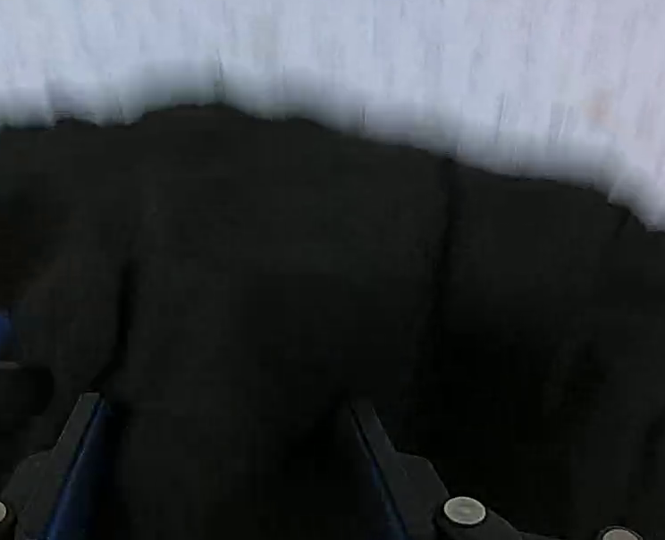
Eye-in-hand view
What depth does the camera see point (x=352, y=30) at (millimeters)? Roughly 381 millimeters.
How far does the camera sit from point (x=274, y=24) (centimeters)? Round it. Roughly 40 centimeters.
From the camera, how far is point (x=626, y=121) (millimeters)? Roughly 313 millimeters.
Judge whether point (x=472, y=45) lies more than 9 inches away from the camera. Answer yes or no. yes
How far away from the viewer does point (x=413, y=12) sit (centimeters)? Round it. I'd estimate 38 centimeters.
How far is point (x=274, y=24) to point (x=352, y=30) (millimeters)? Best guess: 62 millimeters.
